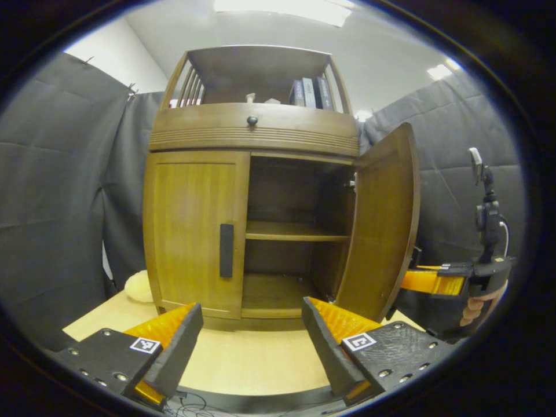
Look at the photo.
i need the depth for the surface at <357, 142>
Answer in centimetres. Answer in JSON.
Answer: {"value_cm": 44.8}
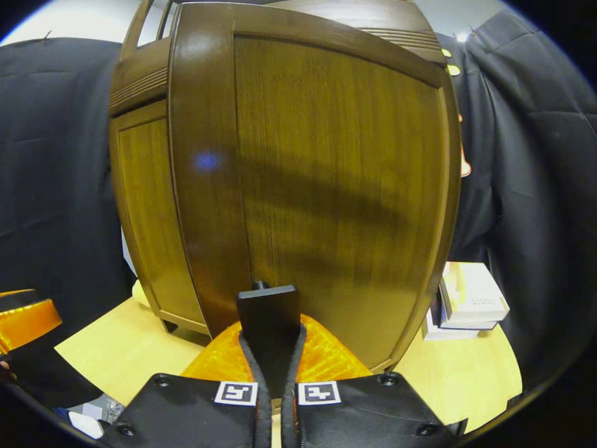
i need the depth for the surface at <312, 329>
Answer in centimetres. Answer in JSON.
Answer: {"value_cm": 11.0}
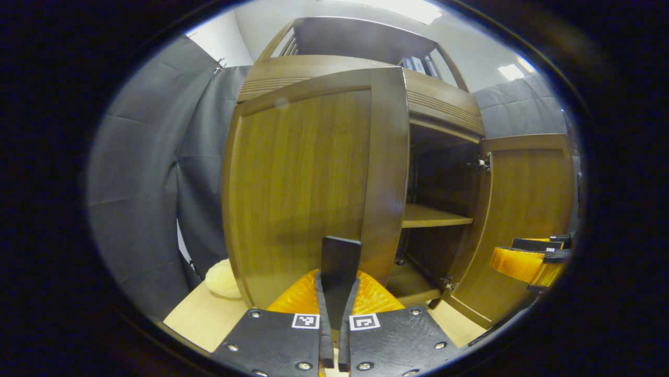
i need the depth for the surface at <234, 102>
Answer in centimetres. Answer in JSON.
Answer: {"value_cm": 75.4}
